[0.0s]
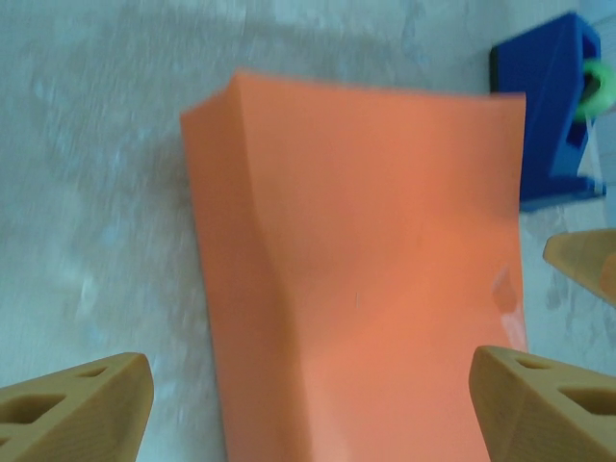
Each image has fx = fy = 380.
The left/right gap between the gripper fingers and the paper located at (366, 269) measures 2 centimetres right.
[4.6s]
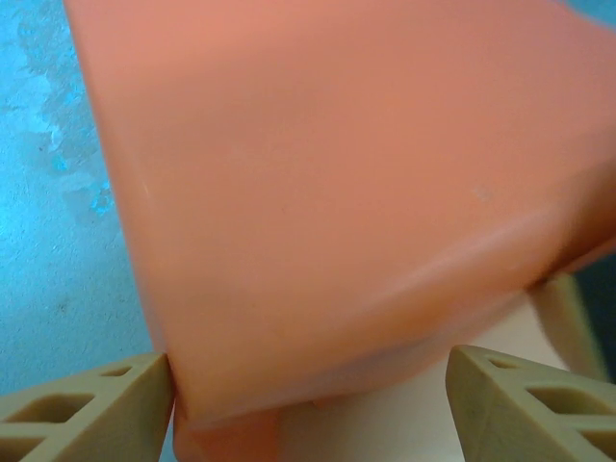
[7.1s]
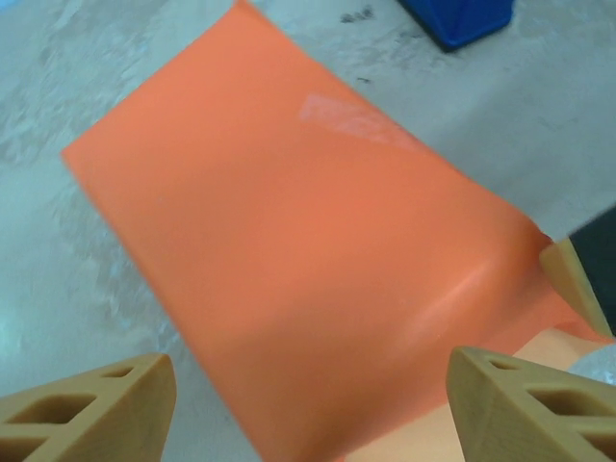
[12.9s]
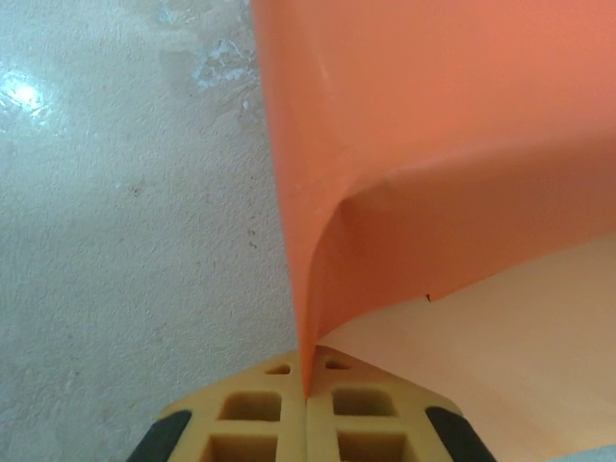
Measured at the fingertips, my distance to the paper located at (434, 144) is 8 centimetres.
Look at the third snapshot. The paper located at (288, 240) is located 8 centimetres from the end effector's fingertips.
